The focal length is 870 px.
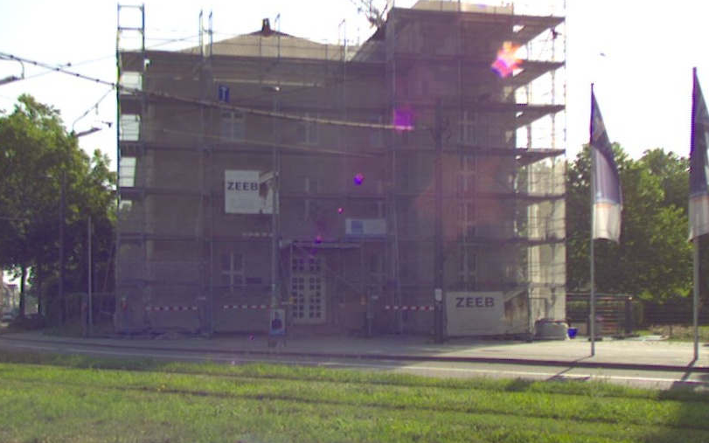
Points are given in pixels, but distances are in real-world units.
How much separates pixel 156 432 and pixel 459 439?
10.9 feet

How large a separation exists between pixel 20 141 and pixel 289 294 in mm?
34192

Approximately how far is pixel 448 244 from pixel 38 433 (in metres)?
31.6

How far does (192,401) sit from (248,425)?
11.4 ft

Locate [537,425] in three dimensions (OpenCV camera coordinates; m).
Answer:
(2.07, 2.28, 10.08)

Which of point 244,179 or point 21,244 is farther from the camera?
point 21,244

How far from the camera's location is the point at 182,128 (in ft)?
132

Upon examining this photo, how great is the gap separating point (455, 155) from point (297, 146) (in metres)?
7.11

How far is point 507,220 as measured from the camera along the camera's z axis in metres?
42.3

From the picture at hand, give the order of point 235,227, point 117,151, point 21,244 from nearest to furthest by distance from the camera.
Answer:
point 117,151
point 235,227
point 21,244

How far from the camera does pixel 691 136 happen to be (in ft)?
74.2

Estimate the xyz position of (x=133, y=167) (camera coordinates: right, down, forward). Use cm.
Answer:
(-975, -232, 3783)

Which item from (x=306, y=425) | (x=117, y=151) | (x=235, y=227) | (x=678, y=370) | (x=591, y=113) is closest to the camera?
(x=306, y=425)

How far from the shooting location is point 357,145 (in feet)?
139

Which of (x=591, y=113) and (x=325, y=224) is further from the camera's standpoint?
(x=325, y=224)

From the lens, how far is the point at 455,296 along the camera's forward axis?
41.3 metres

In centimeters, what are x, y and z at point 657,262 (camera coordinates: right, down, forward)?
(2118, 293, 6419)

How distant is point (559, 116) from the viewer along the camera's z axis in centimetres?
4224

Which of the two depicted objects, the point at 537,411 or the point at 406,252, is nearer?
the point at 537,411

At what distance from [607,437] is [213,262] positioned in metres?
32.6

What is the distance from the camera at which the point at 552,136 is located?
42.4 meters

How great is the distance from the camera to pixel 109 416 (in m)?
10.4

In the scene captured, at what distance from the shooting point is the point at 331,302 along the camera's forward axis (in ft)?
135
